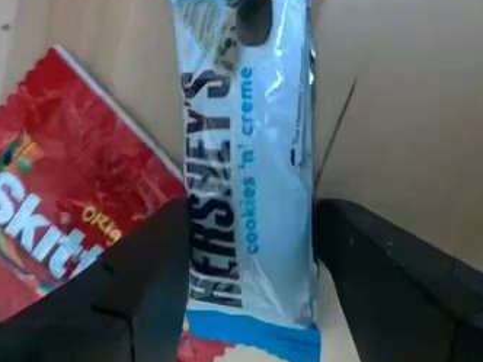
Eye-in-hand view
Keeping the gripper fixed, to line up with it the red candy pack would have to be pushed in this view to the right.
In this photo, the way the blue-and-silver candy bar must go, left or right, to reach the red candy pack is left.
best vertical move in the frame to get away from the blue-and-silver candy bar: down
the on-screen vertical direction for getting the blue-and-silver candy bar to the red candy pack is down
